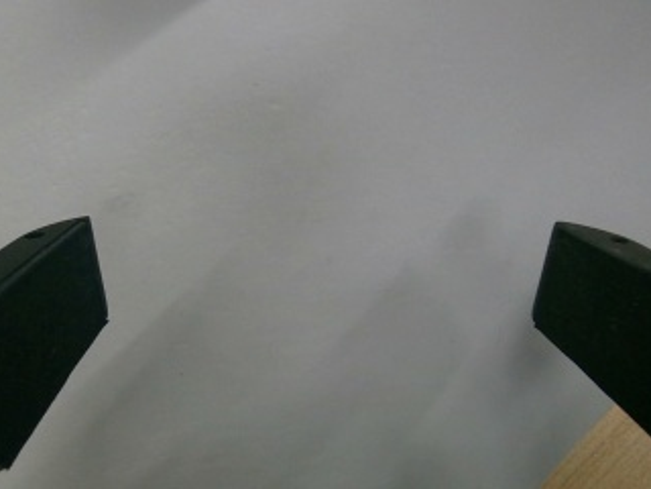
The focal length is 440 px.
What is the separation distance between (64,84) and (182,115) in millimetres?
45

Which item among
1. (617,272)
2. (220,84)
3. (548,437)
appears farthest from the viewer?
(220,84)

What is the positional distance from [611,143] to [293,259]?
0.333 ft

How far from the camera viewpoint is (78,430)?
0.11 metres

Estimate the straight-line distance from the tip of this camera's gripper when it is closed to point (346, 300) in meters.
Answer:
0.02

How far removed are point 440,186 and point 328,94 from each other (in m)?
0.05

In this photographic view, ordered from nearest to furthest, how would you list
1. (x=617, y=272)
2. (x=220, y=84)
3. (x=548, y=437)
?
(x=617, y=272) → (x=548, y=437) → (x=220, y=84)

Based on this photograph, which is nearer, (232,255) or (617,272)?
(617,272)

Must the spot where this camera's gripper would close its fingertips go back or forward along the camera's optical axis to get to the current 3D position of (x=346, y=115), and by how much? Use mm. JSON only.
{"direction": "forward", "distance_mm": 28}

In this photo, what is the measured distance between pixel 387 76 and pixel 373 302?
75 millimetres

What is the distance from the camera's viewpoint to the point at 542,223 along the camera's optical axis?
0.13 m

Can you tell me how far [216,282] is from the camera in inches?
4.81

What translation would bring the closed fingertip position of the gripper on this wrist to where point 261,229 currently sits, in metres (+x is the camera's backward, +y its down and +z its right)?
(-0.016, -0.006, -0.019)

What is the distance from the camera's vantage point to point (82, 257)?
0.243ft

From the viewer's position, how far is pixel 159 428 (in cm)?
10.9

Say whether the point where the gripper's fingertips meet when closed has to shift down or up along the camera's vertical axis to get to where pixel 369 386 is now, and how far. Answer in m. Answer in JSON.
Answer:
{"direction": "down", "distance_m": 0.034}

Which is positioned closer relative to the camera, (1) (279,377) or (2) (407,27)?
(1) (279,377)

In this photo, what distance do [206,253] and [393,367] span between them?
60mm

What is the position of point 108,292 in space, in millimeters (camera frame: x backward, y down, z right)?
(-121, 14, -62)

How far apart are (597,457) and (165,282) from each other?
11.8 centimetres

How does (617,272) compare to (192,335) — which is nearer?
(617,272)

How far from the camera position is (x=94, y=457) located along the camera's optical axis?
4.21 inches

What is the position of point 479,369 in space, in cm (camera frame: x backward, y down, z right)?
(-11.7, 3.2, 3.9)

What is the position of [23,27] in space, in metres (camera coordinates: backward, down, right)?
(-0.151, -0.079, -0.110)

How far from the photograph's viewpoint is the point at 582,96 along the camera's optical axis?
0.473 feet

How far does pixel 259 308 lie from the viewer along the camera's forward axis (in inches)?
4.73

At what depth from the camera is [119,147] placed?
0.444ft
